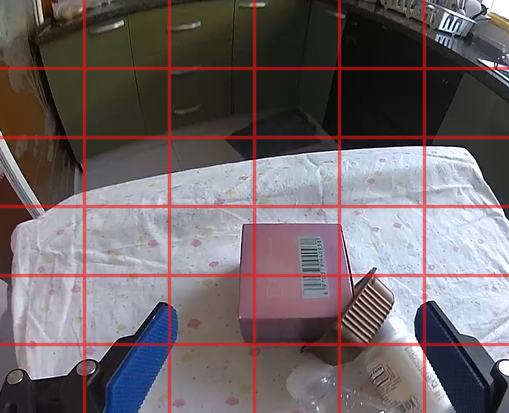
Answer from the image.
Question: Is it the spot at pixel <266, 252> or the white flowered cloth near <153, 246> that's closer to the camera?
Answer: spot at pixel <266, 252>

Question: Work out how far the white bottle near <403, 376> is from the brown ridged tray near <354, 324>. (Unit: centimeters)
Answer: 5.7

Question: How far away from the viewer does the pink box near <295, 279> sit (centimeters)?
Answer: 18.6

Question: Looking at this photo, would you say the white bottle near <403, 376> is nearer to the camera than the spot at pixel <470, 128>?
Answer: yes

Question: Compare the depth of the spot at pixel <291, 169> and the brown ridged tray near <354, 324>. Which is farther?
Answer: spot at pixel <291, 169>

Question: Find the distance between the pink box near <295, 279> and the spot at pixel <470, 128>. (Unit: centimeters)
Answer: 86.8

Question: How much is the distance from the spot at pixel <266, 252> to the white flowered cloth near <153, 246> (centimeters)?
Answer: 11.7

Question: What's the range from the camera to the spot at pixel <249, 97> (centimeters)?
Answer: 147.8

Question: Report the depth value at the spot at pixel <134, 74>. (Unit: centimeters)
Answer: 112.7

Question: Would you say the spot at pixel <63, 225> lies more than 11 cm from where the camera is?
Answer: yes

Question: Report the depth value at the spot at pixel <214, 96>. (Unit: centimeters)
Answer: 139.4

